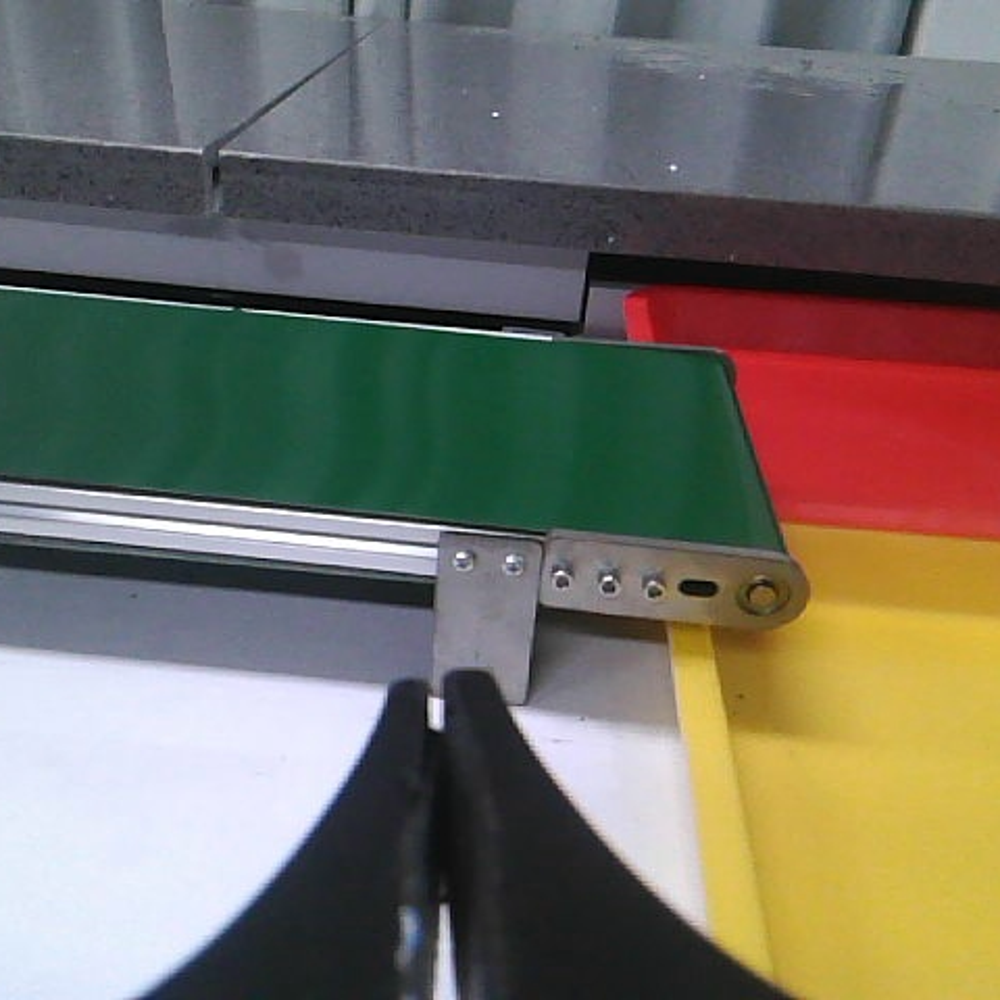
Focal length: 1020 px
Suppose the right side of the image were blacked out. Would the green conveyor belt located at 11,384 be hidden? no
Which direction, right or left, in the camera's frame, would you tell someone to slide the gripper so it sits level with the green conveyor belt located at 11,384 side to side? left
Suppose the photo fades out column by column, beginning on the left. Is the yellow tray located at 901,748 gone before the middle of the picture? no
